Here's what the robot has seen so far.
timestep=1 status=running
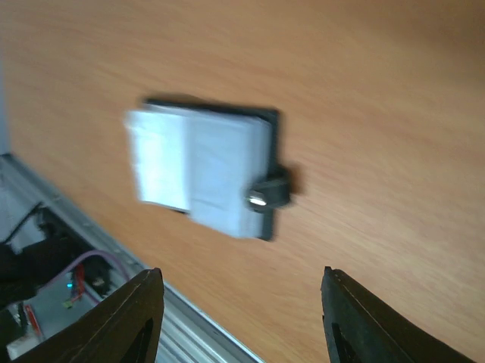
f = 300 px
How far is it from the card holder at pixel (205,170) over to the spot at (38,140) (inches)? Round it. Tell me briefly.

It's about 15 inches.

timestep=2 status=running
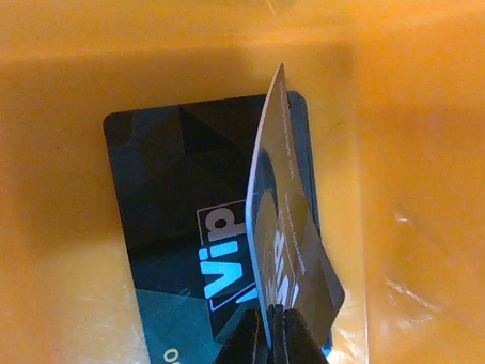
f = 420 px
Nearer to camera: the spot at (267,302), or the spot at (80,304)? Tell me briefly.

The spot at (267,302), by the look of it.

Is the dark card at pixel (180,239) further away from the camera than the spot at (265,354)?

Yes

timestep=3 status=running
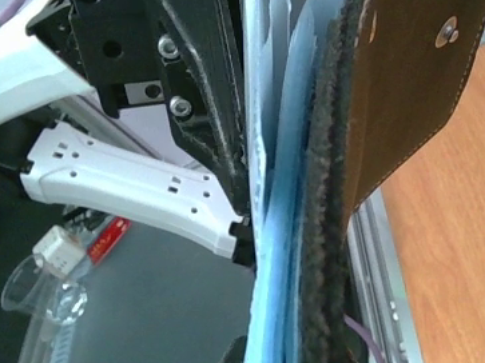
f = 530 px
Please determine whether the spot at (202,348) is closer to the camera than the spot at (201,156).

No

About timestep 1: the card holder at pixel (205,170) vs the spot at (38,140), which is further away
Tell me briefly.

The spot at (38,140) is further away.

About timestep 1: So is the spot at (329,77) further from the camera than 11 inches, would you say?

No

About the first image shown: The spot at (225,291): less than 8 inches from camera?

No

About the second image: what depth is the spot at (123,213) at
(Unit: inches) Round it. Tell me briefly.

Roughly 4 inches from the viewpoint.

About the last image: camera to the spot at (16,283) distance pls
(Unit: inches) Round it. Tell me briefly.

Around 31 inches.

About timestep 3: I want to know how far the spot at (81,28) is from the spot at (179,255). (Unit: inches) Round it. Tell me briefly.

About 23 inches, straight-line.

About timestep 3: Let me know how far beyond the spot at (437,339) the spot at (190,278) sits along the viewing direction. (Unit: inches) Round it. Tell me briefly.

by 10 inches

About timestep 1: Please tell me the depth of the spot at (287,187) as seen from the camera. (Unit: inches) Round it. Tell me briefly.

Approximately 9 inches.

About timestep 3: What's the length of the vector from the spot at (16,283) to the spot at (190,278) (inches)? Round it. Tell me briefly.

approx 11 inches

